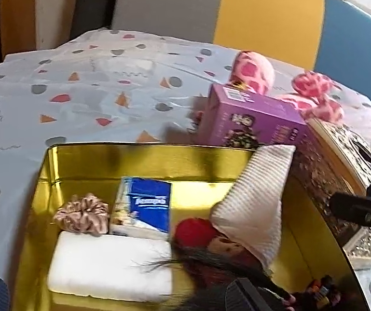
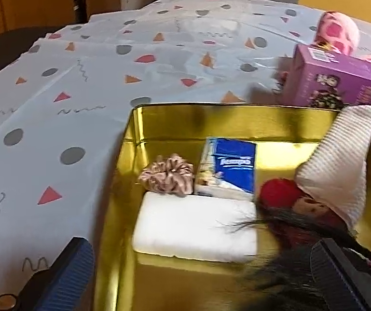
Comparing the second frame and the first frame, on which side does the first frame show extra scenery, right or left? right
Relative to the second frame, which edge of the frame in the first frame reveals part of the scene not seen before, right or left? right
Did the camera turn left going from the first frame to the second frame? yes
